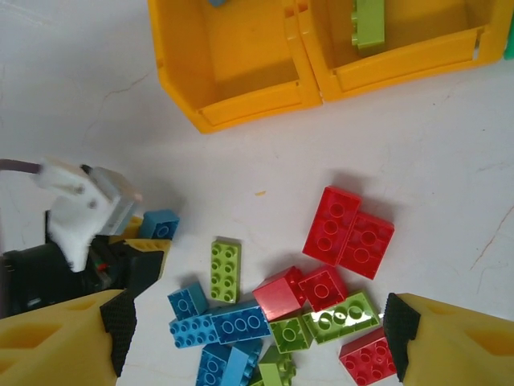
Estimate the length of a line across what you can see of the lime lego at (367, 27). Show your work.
Physical size ≈ 2.4 cm
Endpoints: (352, 27), (385, 27)
Apparent size = 385 - 352 = 33 px
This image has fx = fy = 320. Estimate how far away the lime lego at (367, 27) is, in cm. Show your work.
Depth = focal length × physical size / apparent size = 320 × 2.4 / 33 = 23.3 cm
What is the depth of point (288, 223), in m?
0.31
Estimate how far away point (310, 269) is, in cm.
30.8
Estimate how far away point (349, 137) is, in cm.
28.0
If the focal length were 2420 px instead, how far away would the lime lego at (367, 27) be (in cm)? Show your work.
Depth = focal length × physical size / apparent size = 2420 × 2.4 / 33 = 176.0 cm
